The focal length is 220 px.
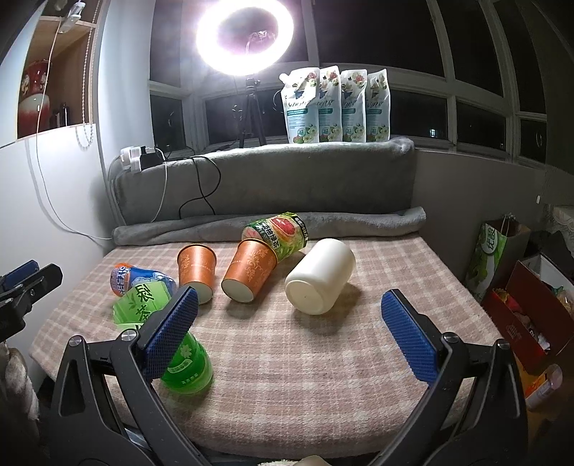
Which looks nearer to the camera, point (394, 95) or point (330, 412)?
point (330, 412)

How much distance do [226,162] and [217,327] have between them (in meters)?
0.344

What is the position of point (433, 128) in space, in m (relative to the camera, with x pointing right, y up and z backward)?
(0.882, 0.595, -1.035)

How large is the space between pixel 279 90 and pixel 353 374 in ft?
4.072

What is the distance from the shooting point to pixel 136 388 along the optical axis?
0.128 ft

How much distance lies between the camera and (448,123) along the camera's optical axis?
0.986 metres

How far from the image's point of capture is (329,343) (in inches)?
8.87

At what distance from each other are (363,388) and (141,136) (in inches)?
37.13

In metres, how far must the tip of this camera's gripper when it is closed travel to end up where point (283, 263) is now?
0.267

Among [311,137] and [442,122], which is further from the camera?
[442,122]

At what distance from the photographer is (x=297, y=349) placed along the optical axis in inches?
8.78

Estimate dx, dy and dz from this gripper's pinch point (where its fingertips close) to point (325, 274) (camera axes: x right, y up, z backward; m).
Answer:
(0.043, -0.020, -0.126)

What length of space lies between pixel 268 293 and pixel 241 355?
0.117 meters

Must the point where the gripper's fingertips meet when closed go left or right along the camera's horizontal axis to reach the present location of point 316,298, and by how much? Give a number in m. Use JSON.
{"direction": "right", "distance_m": 0.032}

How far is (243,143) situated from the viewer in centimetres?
55.4

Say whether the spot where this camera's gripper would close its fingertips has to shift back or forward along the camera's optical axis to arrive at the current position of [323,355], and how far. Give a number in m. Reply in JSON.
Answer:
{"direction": "forward", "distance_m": 0.083}

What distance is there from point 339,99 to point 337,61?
2.415 ft

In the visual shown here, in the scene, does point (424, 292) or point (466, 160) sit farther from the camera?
point (466, 160)

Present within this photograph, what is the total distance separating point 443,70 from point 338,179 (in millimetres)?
1289

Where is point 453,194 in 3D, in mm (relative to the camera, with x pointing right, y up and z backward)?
(423, 82, -448)

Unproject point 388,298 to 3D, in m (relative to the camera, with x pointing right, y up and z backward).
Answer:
(0.052, -0.037, -0.102)

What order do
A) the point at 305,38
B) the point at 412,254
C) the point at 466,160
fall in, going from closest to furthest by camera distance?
the point at 412,254
the point at 466,160
the point at 305,38

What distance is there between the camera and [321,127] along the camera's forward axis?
53.1 cm

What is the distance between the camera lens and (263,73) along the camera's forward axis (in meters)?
0.965

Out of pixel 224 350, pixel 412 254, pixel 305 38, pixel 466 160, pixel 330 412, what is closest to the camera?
pixel 330 412

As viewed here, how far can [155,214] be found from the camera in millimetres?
526

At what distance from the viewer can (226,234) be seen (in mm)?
479
